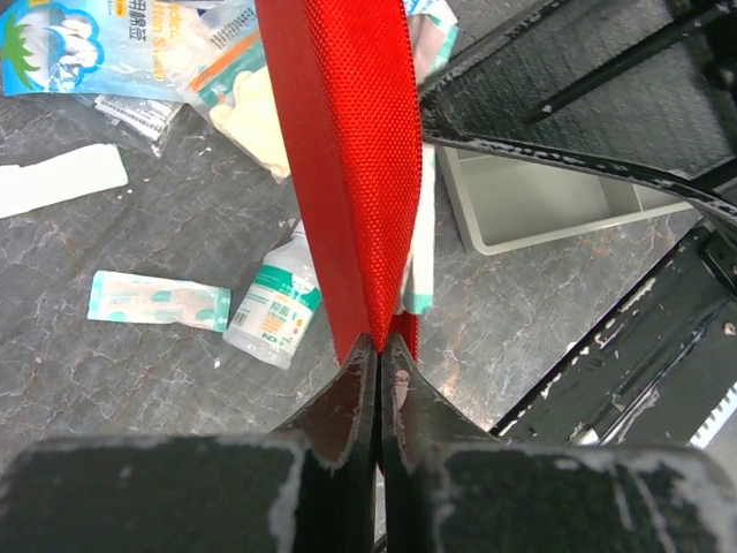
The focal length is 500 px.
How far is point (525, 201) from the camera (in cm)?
40.5
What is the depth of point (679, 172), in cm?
12.9
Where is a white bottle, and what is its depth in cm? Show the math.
Position in the image: (282, 300)
Endpoints: (256, 277), (316, 310)
Size in the image = sqrt((316 - 256)**2 + (310 - 277)**2) = 68 px
True size ~ 4.3 cm
Depth = focal length * true size / size in the image = 500 * 4.3 / 68 = 31.6 cm
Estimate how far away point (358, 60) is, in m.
0.12
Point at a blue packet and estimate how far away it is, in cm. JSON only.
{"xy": [82, 46], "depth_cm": 31.9}
